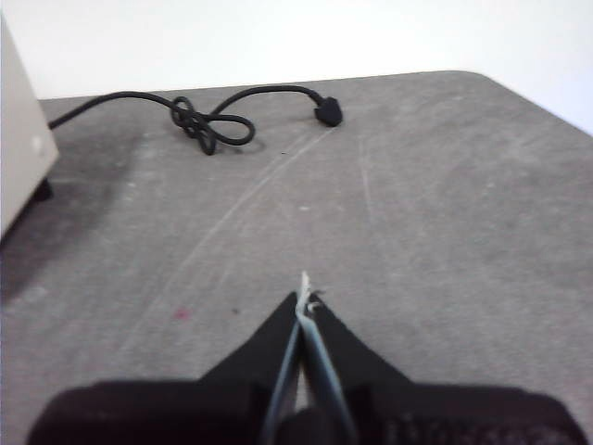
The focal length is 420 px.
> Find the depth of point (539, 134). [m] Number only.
0.51
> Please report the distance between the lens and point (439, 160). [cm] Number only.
46
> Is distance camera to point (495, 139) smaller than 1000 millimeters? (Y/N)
Y
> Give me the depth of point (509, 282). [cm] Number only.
30
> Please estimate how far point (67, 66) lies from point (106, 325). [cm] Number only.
56
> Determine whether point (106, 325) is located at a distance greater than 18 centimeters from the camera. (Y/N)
Y
